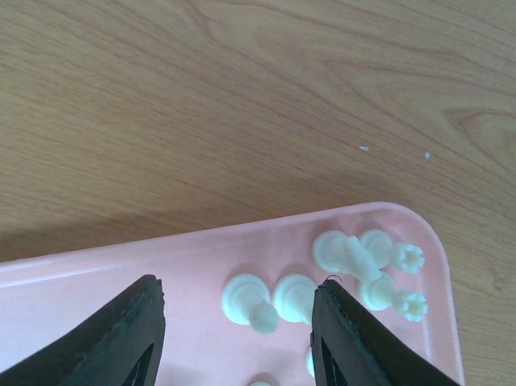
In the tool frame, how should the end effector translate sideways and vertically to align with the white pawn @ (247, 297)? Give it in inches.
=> To line the gripper up with the white pawn @ (247, 297) in its own frame, it should move 0.1 inches to the right and 1.2 inches down.
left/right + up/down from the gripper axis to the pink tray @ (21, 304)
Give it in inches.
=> To line the gripper up with the pink tray @ (21, 304) in its own frame, it should move 3.1 inches to the left and 0.9 inches down.
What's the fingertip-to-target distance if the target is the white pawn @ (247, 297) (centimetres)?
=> Measured from the fingertips, the white pawn @ (247, 297) is 4.2 centimetres away.
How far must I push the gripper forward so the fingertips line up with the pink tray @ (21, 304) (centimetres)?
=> The remaining forward travel before the fingers are even with the pink tray @ (21, 304) is 1.7 centimetres.
